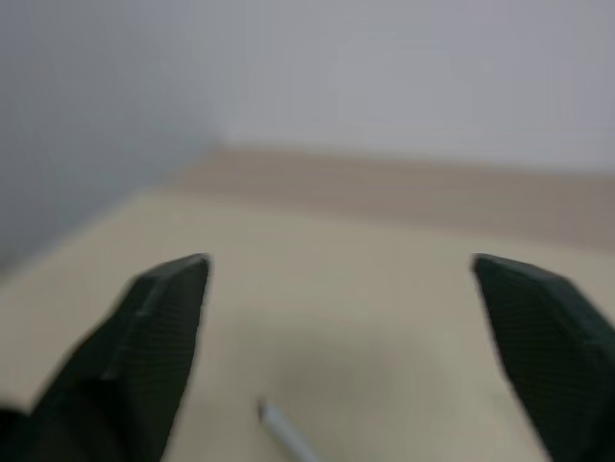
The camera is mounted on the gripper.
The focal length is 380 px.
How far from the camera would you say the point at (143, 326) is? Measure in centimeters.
around 6.3 centimeters
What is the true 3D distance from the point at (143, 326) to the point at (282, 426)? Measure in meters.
around 0.177 meters
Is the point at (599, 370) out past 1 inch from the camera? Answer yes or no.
yes
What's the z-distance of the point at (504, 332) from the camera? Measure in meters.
around 0.085 meters
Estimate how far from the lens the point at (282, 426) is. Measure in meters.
around 0.212 meters
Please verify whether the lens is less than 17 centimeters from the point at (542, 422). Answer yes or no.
yes
